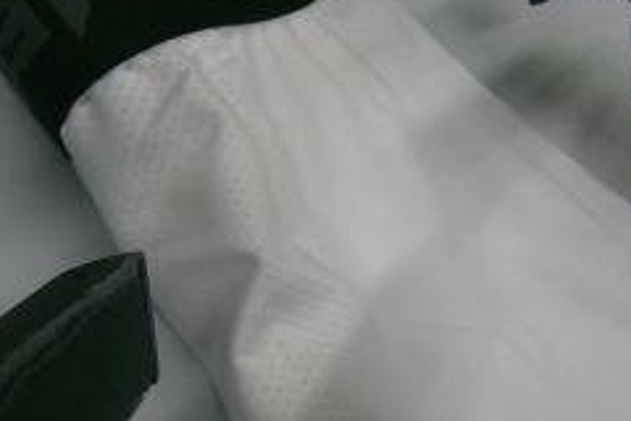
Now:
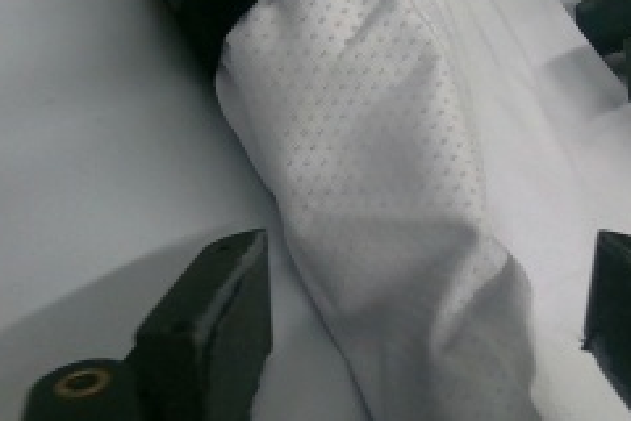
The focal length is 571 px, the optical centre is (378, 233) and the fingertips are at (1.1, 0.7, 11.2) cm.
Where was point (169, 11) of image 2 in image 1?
[29, 112]
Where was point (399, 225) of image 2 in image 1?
[208, 260]
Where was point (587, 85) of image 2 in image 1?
[446, 96]
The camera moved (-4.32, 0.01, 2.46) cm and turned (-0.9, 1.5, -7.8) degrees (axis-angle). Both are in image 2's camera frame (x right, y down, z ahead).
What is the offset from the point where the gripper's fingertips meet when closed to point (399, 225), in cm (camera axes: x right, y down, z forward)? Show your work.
Match in image 1: (208, 260)
Lens distortion: small
Without the rotation = (208, 260) rotated by (0.9, -1.5, 7.8) degrees = (190, 227)
Shift in x = 190 - 399 = -209 px
Pixels from centre = 190 - 378 = -188 px
Depth = (focal length * move right - pixels from centre * move ahead) / shift = (571 * (-4.32) - (-188) * 2.46) / (-209) = (-2466.72 - (-462.48)) / (-209) = -2004.24 / (-209) = 9.6 cm
Right of the camera = (x - centre x) * depth / focal length = (399 - 378) * 9.6 / 571 = 0.4 cm
Down from the camera = (y - centre y) * depth / focal length = (225 - 233) * 9.6 / 571 = -0.1 cm
Offset = (right, down, depth) - fingertips = (0.4, -0.1, 9.6) - (1.1, 0.7, 11.2) = (-0.7, -0.8, -1.6) cm
Between the fingers? maybe
